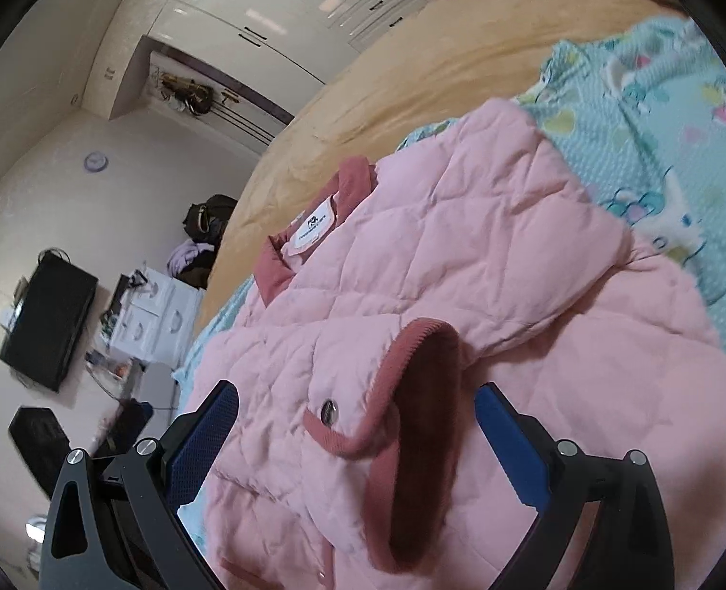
Operator: Distance of pixel (126, 161) relative to pixel (537, 227)?
A: 515.5 cm B: 304.3 cm
Robot: B
Operator: Which is more close to camera, pixel (450, 168) or pixel (405, 513)?
A: pixel (450, 168) B: pixel (405, 513)
Robot: B
Operator: Need to know if pixel (573, 245) is further from the camera than pixel (224, 132).
A: No B: Yes
Robot: A
Operator: Report the point-to-point distance between pixel (405, 513) and pixel (573, 245).
A: 2.2 cm B: 4.4 cm C: 18.1 cm D: 9.0 cm
Robot: C
Operator: What is the distance between the camera and pixel (126, 161)?
A: 182.2 cm B: 388.1 cm
Robot: A
Operator: From this vantage point, how far off is pixel (537, 227)?
A: 8.0 cm B: 14.7 cm C: 48.7 cm D: 26.7 cm
Robot: B
Operator: please estimate depth for pixel (301, 253)
A: 25.7 cm B: 64.6 cm C: 102.4 cm D: 40.8 cm
Robot: D
